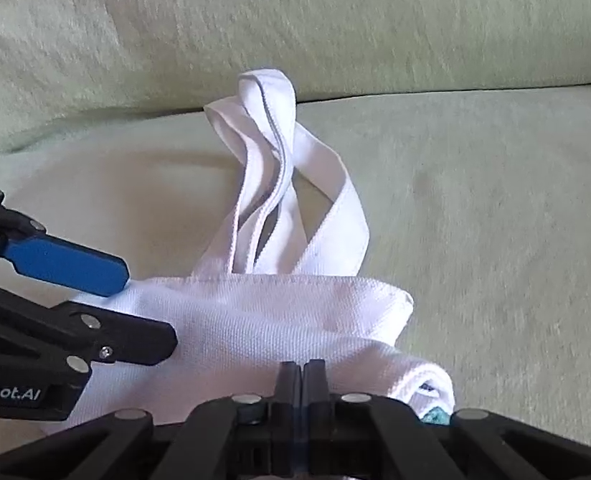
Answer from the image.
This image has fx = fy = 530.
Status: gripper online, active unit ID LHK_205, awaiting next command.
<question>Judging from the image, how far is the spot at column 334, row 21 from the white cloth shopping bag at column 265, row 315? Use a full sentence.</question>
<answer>The direct distance between the spot at column 334, row 21 and the white cloth shopping bag at column 265, row 315 works out to 0.364 m.</answer>
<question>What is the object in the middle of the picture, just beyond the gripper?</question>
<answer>It is a cloth bag with fabric handles.</answer>
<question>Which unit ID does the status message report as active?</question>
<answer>The active unit ID is LHK_205.</answer>
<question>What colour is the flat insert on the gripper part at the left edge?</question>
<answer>Blue.</answer>
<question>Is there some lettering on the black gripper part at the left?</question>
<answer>Yes, there is.</answer>
